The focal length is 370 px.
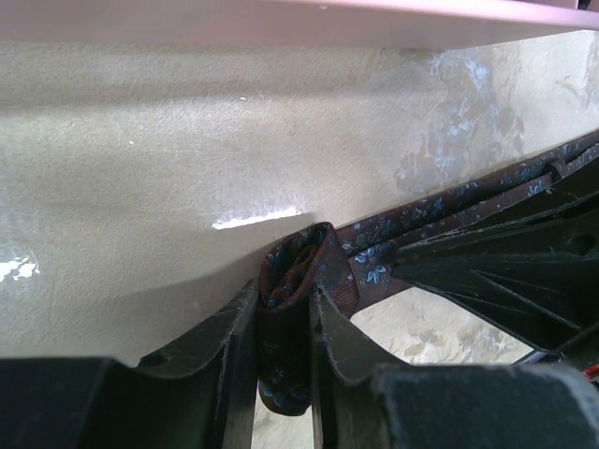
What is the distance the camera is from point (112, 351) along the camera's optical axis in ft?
0.465

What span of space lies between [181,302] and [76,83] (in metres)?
0.089

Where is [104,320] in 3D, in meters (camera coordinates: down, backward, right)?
(0.035, -0.138, -0.077)

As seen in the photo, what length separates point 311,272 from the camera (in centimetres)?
14.1

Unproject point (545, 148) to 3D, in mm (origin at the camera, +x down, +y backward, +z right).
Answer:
(-61, -279, 185)

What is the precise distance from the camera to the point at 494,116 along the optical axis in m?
0.238

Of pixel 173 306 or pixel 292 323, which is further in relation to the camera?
pixel 173 306

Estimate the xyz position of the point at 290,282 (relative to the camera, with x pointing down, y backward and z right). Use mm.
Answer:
(21, -137, -6)

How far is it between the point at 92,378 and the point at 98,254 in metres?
0.114

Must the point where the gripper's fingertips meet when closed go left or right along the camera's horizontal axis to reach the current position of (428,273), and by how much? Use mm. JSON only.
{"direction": "right", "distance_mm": 66}

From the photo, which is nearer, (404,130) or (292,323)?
(292,323)

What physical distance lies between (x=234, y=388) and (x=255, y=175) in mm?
96

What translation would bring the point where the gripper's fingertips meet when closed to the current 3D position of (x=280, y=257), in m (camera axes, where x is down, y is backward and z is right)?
(-0.011, -0.009, -0.003)

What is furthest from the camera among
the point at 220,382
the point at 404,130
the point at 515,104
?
the point at 515,104

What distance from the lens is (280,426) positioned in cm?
19.5

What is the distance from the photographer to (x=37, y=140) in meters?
0.116

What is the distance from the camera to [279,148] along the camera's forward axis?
0.162 meters

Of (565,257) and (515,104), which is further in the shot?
(515,104)

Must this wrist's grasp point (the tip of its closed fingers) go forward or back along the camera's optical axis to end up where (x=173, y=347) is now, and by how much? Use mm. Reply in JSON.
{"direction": "back", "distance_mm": 68}

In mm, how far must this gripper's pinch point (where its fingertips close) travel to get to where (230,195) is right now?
45

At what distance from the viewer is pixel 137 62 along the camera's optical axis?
0.126 m

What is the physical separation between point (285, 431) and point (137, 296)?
0.379ft

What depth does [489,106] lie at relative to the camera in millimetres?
232

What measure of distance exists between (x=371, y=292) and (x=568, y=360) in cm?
9.0

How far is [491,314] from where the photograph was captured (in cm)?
17.0

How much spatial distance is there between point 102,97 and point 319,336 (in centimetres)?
10.7

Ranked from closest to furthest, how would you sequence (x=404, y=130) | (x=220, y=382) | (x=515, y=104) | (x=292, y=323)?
(x=220, y=382)
(x=292, y=323)
(x=404, y=130)
(x=515, y=104)
